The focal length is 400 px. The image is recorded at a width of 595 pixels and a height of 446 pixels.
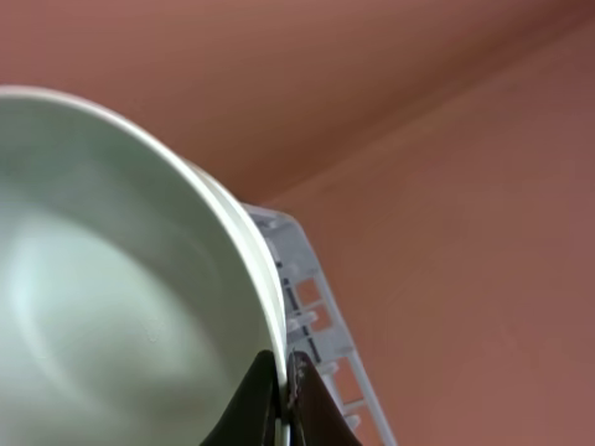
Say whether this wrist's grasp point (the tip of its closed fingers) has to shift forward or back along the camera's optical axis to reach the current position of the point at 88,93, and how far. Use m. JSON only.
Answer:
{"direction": "forward", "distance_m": 0.185}

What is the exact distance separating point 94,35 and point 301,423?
0.853ft

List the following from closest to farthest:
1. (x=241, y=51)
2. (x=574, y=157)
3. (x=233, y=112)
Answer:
(x=241, y=51), (x=233, y=112), (x=574, y=157)

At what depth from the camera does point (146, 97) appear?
0.305 m

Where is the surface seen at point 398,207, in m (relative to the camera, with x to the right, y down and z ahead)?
(0.139, -0.021, 0.564)

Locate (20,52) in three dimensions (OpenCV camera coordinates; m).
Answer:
(-0.164, -0.101, 0.228)

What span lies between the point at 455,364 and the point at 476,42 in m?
0.388

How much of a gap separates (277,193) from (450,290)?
0.274 metres

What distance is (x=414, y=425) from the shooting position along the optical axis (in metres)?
0.532

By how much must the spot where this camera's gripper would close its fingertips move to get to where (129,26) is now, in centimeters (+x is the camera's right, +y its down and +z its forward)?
(-9.9, -15.6, 14.7)

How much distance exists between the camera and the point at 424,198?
55.3 cm

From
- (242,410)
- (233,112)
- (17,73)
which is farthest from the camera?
(233,112)

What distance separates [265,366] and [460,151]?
519mm

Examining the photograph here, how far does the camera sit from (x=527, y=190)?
50.6cm

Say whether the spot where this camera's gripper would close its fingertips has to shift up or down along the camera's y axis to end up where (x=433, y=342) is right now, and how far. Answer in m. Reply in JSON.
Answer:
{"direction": "down", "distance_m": 0.124}

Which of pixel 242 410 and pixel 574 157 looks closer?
pixel 242 410

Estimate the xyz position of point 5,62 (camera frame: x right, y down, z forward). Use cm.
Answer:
(-17.4, -9.6, 23.0)

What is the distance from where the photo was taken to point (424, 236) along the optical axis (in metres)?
0.552

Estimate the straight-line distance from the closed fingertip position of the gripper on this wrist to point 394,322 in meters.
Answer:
0.491

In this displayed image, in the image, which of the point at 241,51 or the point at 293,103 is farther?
the point at 293,103

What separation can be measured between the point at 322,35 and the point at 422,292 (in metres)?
0.366

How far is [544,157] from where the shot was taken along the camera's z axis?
0.495 meters

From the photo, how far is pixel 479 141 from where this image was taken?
1.725 ft

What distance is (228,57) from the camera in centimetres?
30.0

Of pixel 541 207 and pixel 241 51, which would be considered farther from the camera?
pixel 541 207

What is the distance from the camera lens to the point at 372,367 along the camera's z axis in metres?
0.555

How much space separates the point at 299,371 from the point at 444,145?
20.47 inches
